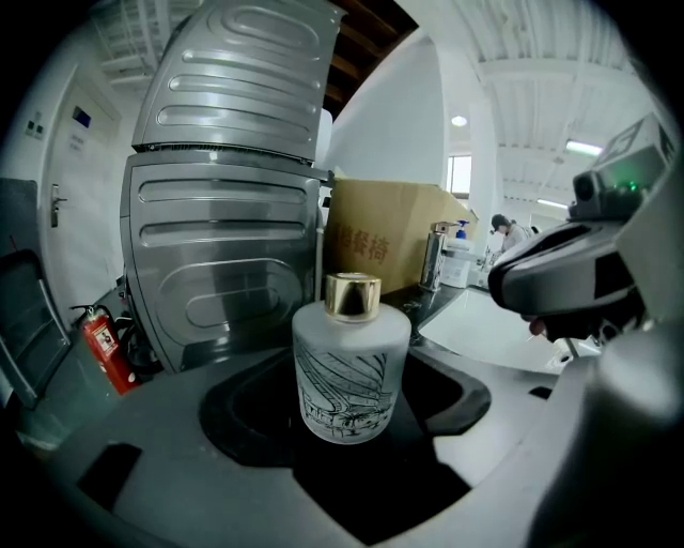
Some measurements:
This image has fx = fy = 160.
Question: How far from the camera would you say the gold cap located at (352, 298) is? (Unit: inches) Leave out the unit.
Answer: 2.8

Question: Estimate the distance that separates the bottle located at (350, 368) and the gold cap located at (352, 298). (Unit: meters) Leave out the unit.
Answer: 0.029

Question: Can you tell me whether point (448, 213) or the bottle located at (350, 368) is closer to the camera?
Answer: bottle located at (350, 368)

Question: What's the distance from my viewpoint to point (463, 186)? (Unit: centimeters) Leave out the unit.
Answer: 400.9

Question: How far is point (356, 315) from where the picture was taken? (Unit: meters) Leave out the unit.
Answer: 0.071

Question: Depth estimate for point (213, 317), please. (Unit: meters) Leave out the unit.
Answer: 0.334

